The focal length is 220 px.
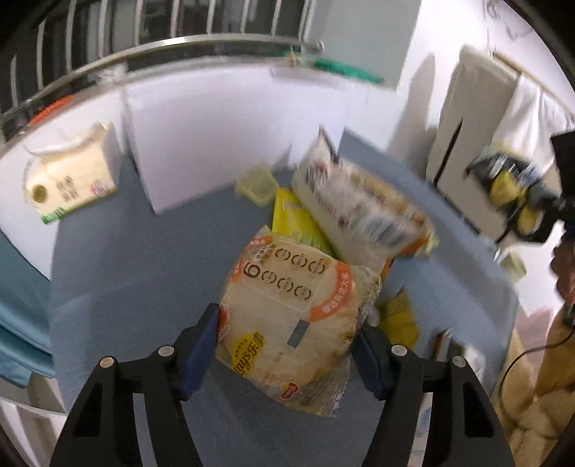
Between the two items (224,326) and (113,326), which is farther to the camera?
(113,326)

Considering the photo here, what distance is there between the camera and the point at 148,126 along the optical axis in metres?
0.136

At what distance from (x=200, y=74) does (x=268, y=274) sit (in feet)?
1.198

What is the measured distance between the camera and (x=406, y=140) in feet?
2.547

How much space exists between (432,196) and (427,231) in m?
0.189

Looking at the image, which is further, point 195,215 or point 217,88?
point 195,215

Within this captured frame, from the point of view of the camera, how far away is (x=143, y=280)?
0.158 m

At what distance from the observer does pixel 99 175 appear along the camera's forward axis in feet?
0.597

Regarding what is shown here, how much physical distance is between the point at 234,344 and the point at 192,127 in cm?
17.7

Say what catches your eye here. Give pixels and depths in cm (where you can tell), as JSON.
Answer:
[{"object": "small yellow-green lidded tub", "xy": [257, 183], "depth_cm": 22.3}, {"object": "striped biscuit pack", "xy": [363, 212], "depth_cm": 15.1}, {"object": "yellow bag", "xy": [295, 223], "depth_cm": 19.8}, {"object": "tissue pack", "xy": [68, 180]}, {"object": "blue table", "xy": [126, 273], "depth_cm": 15.8}]

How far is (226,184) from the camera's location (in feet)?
0.793

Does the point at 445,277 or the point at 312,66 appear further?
the point at 312,66

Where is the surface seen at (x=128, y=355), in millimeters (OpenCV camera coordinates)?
(-113, 77, 119)

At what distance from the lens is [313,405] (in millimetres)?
91

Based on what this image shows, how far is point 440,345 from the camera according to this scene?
146 millimetres

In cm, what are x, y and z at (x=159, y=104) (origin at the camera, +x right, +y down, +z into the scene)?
(-9.9, -11.5, 12.8)

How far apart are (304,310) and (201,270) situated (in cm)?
10.8

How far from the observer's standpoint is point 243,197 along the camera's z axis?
0.772ft
